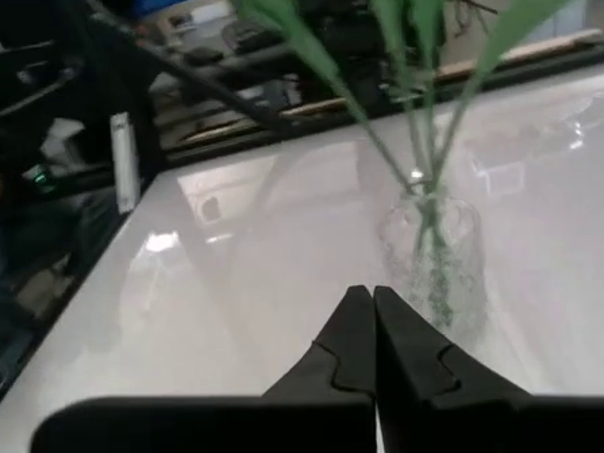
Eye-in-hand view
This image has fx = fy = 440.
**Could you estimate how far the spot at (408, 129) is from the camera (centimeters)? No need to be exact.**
60 centimeters.

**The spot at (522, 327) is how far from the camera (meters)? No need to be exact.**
0.29 meters or so.

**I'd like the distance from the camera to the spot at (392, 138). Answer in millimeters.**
Looks like 595 millimeters.

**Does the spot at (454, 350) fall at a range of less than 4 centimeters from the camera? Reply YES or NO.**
NO

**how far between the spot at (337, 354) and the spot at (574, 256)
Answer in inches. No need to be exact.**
Estimated: 13 inches.

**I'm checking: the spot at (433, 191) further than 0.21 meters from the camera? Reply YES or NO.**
YES

